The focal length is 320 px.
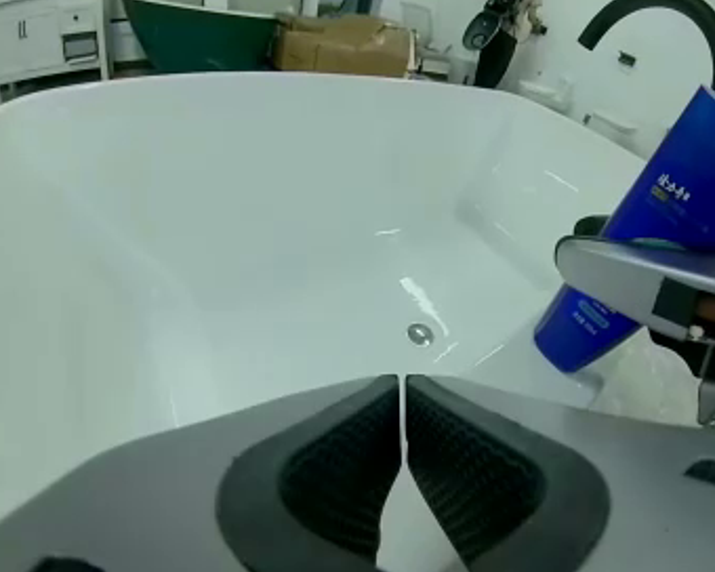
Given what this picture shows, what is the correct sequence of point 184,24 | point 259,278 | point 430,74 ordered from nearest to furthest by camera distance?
point 259,278, point 184,24, point 430,74

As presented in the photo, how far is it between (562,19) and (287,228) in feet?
12.360

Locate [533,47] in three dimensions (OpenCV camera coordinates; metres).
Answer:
(1.965, -2.668, 2.598)

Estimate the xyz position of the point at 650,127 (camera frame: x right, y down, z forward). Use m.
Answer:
(2.692, -1.364, 1.936)

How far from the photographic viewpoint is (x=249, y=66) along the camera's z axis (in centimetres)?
220.3

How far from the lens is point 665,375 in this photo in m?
0.851

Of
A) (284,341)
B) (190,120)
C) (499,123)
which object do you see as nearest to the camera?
(190,120)

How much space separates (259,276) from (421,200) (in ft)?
1.799

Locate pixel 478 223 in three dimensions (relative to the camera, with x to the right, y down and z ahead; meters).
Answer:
(0.433, -0.216, 1.065)

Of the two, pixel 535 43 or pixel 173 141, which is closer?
pixel 173 141

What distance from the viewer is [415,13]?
250.3 cm

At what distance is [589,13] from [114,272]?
408.5cm

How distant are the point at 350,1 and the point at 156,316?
3.664 metres

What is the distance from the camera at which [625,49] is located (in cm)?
181.2

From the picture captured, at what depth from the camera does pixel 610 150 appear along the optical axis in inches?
28.40

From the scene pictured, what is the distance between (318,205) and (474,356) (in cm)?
54.1

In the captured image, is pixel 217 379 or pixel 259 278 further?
pixel 259 278

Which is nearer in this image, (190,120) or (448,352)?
(190,120)

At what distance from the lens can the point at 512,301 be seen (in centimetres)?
86.6

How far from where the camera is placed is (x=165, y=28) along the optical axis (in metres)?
1.614

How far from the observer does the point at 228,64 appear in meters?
2.071

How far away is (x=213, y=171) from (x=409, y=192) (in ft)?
1.843

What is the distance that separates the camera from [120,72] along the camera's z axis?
1982 mm
